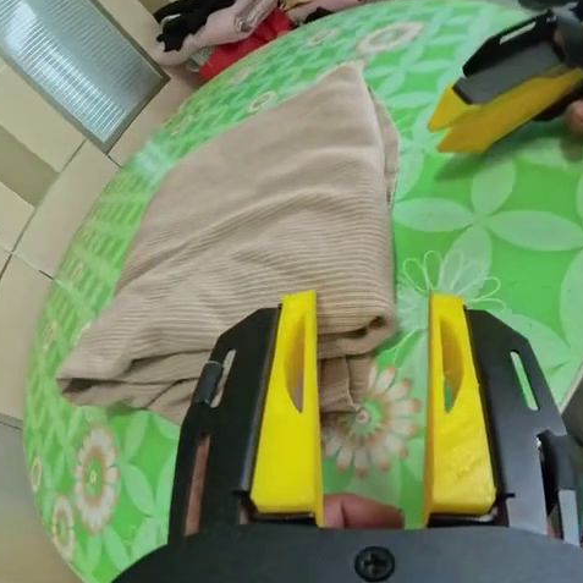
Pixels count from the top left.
Query: Depth to the worktop @ (502,218), please. (Unit: cm)
Result: 20 centimetres
Query: Find the depth of the surface at (135,480). (Unit: cm)
Result: 30 centimetres
Query: Seen from the camera, which is farther off, the surface at (529,158) or the surface at (572,335)?
Result: the surface at (529,158)
Query: Is the surface at (150,419) or is the surface at (499,174) the farther one from the camera?
Result: the surface at (150,419)
Query: Is the surface at (466,182) less than 40 centimetres away from where the picture was taken? Answer yes or no.
Result: yes
